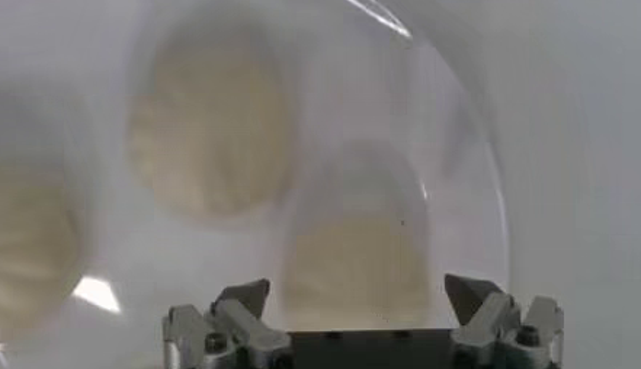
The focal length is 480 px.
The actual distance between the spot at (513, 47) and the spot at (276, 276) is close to 195 mm.
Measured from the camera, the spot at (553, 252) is 288 mm away.
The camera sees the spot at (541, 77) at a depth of 287 mm.
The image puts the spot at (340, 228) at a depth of 261 mm.
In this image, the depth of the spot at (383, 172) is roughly 262 mm.
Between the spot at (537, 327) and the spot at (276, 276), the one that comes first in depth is the spot at (537, 327).
